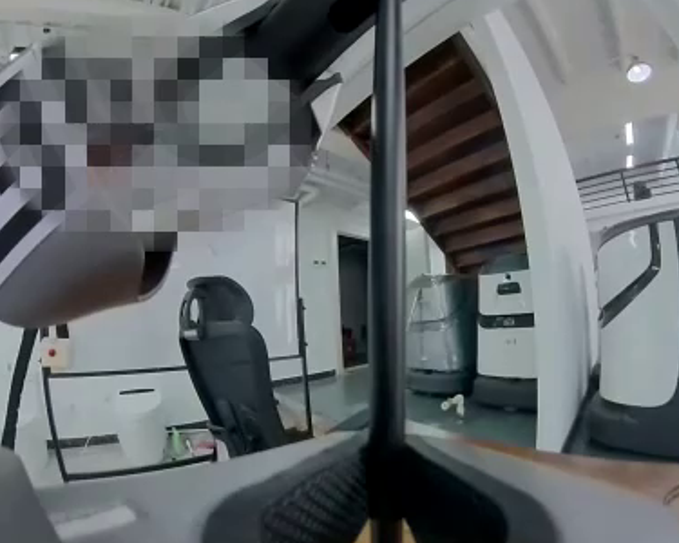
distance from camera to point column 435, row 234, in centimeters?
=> 286.3 cm
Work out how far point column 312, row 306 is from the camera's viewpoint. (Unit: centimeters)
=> 353.0 cm
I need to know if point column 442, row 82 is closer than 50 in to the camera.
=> no
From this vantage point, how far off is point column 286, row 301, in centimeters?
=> 150.2 cm
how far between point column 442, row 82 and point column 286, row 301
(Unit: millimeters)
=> 1844 mm
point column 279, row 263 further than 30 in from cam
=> yes
